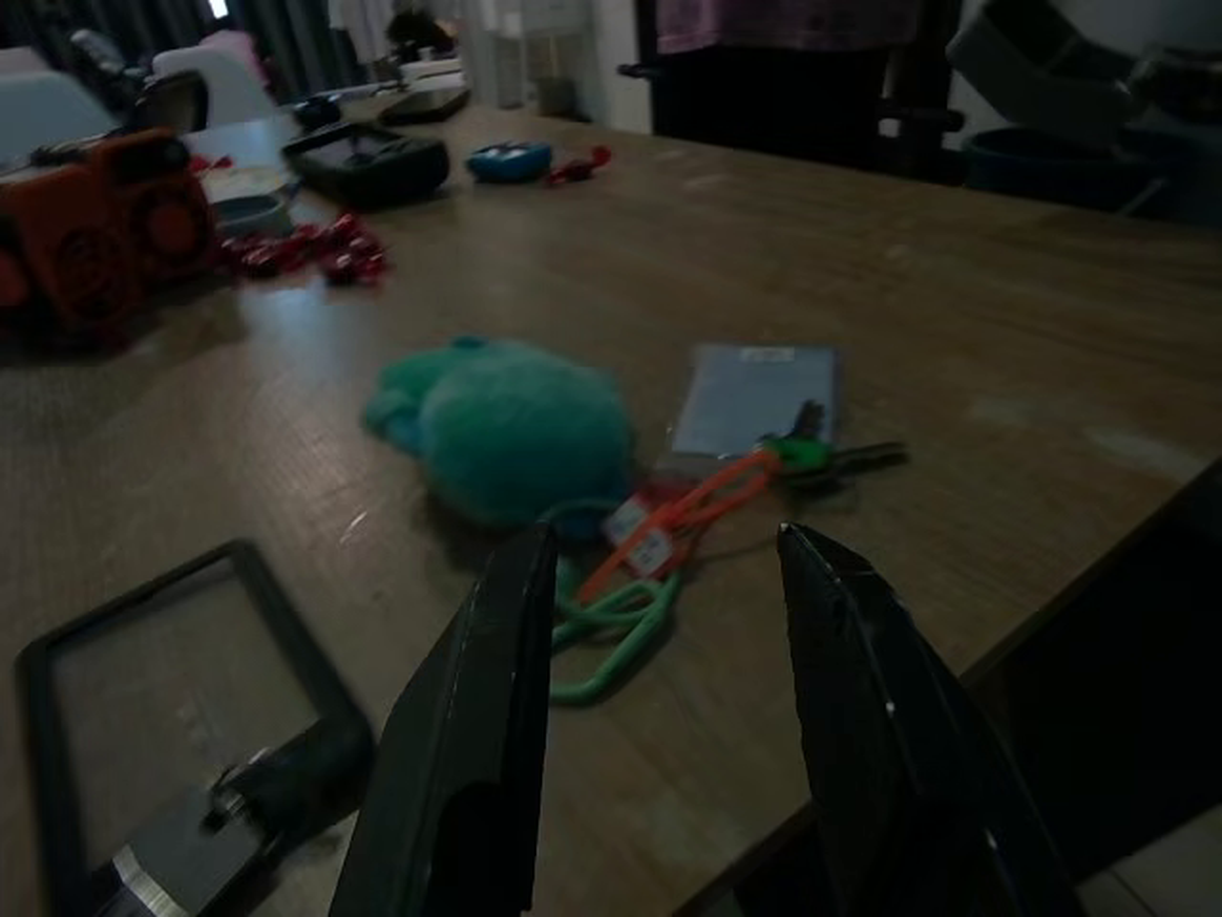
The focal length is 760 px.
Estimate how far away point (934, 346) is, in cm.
32.6
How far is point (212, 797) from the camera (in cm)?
17.0
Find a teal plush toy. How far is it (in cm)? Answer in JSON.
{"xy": [520, 430], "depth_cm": 21.9}
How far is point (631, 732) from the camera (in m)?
0.182
